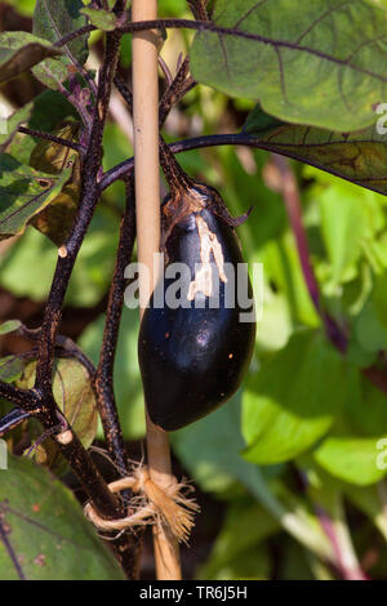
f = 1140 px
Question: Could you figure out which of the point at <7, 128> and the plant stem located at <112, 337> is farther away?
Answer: That would be the plant stem located at <112, 337>.

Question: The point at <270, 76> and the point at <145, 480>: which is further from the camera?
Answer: The point at <145, 480> is farther.

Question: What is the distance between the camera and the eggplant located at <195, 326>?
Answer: That's 61.2 centimetres.

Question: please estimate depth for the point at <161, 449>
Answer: Depth: 67.9 centimetres.

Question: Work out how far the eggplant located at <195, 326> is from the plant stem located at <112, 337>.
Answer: roughly 8.4 centimetres

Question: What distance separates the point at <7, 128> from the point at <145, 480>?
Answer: Estimated: 23.8 centimetres.

